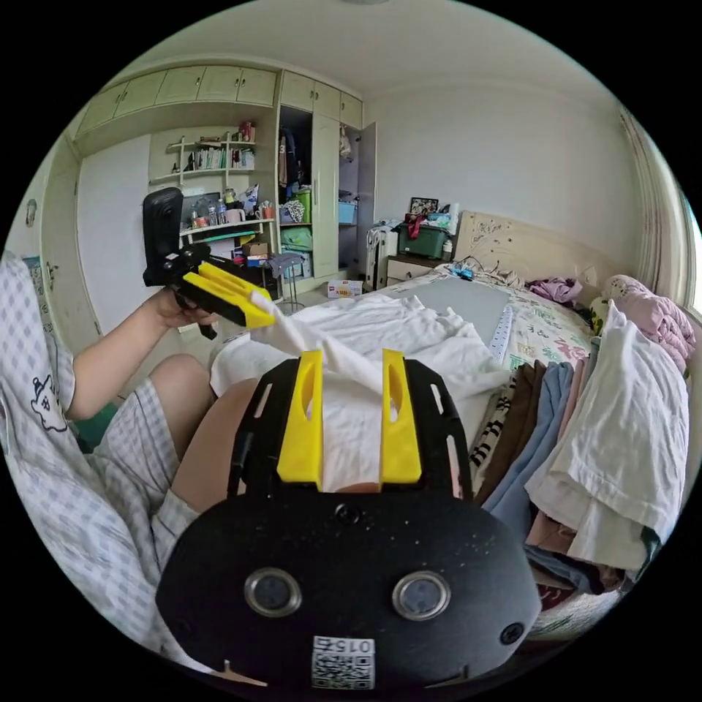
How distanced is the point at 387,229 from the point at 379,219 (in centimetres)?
74.2

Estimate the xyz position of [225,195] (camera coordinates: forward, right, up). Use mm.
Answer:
(1992, -1641, 2168)

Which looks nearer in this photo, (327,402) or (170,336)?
(327,402)

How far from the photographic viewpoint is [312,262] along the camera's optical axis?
298.3 cm

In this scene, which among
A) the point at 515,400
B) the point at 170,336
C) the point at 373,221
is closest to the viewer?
the point at 515,400

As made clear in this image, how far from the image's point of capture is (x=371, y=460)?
0.32m

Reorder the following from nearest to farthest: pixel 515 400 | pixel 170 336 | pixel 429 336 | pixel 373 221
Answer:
pixel 515 400 → pixel 429 336 → pixel 170 336 → pixel 373 221

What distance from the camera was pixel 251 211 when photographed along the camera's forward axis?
2.18 metres

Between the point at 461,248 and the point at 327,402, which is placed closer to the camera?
the point at 327,402

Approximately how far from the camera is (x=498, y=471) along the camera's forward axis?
267 millimetres

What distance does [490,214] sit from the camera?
1861 mm

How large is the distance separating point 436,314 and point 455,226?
7.278 feet

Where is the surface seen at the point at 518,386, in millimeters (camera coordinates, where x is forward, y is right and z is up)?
(438, 450, -77)

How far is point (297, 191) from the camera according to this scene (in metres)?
2.31

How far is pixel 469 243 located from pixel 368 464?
9.431 feet

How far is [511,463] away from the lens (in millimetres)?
265

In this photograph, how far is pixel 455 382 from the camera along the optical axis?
1.554 feet

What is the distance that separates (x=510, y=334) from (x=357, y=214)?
3385 millimetres

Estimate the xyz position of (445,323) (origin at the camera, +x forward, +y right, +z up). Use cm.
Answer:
(76.0, 38.5, 13.3)

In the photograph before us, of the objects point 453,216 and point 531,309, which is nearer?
point 531,309

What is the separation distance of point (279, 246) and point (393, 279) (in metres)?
1.57

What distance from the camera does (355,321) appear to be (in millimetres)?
749

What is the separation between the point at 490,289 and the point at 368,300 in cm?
129.2
